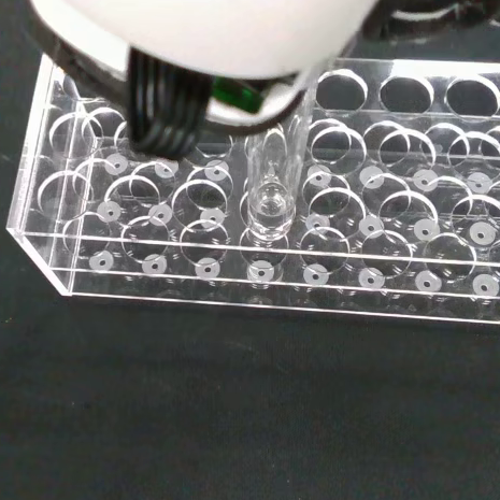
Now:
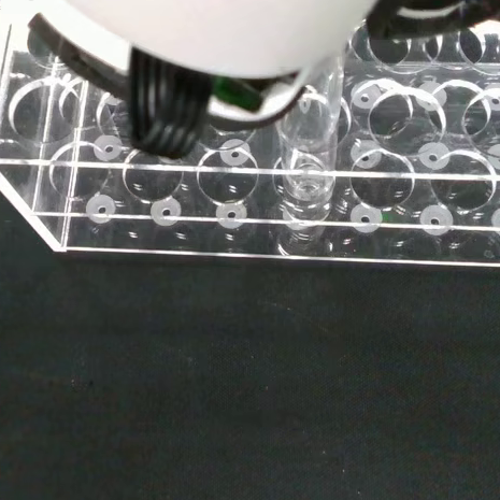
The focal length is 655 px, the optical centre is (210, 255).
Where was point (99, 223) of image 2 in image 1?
[99, 273]
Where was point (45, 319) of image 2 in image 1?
[51, 351]
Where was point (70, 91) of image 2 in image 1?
[78, 166]
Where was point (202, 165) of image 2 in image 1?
[184, 227]
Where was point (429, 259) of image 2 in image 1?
[364, 310]
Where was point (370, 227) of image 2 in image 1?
[319, 283]
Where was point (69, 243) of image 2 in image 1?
[74, 289]
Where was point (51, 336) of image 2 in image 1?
[55, 365]
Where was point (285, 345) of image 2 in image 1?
[246, 378]
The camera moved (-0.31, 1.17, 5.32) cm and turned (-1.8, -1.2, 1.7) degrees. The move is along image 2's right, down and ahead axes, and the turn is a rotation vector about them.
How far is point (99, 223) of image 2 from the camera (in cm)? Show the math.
Match in image 1: (99, 273)
Lens distortion: small
With the camera's turn undone = (99, 273) rotated by (1.8, 1.2, -1.7) degrees = (113, 255)
Shift in y = 255 - 223 = 32 px
Pixels from centre = 255 - 255 = 0 px
Depth = (focal length * move down - pixels from centre * move ahead) / shift = (655 * 1.17 - 0 * 5.32) / 32 = (766.35 - 0) / 32 = 766.35 / 32 = 23.9 cm
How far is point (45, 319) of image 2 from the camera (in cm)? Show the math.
Match in image 1: (51, 351)
Lens distortion: small
With the camera's turn undone = (51, 351) rotated by (1.8, 1.2, -1.7) degrees = (69, 334)
Shift in x = 69 - 45 = 24 px
Pixels from centre = 69 - 210 = -141 px
Depth = (focal length * move right - pixels from centre * move ahead) / shift = (655 * (-0.31) - (-141) * 5.32) / 24 = (-203.05 - (-750.12)) / 24 = 547.07 / 24 = 22.8 cm
